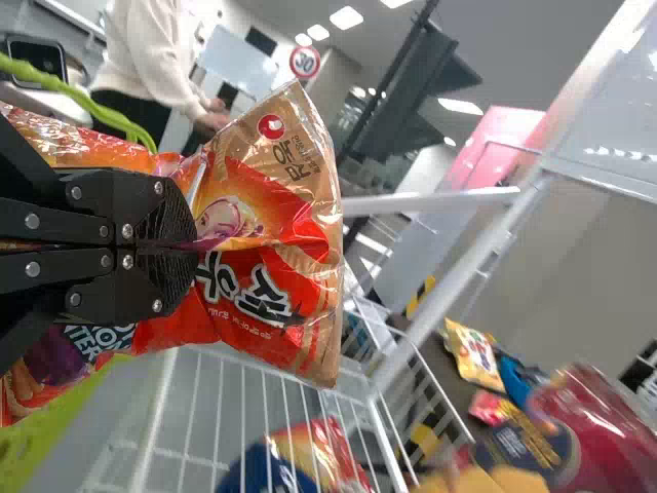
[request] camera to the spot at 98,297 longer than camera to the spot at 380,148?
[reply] No.
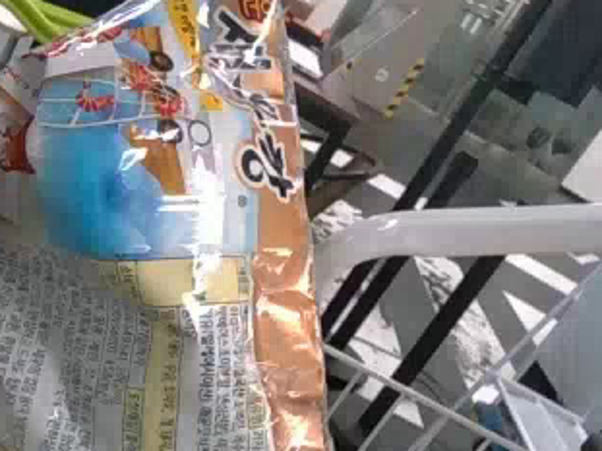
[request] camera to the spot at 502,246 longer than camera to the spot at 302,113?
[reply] No.
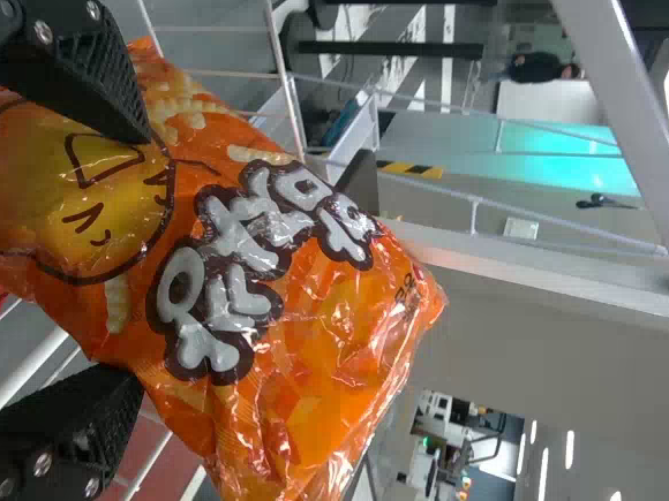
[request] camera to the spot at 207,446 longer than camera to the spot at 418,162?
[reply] No.
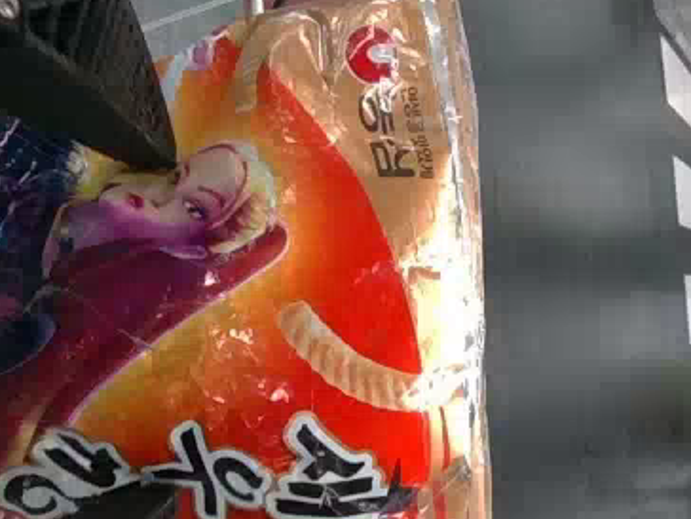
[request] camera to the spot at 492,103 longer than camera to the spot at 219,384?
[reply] Yes.
